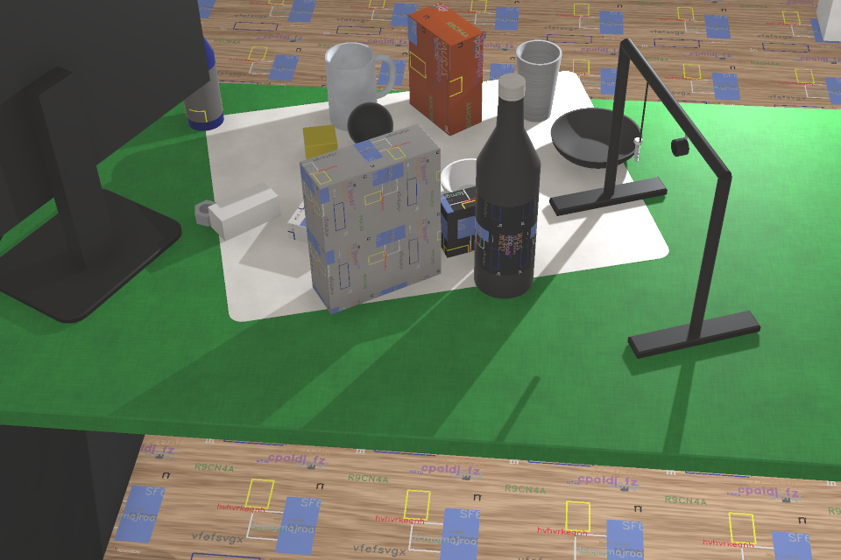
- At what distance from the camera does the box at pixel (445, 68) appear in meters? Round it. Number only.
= 1.7
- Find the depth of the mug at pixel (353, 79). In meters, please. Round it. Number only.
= 1.7
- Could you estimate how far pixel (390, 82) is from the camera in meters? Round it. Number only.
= 1.8
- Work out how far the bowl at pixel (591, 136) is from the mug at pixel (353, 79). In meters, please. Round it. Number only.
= 0.4
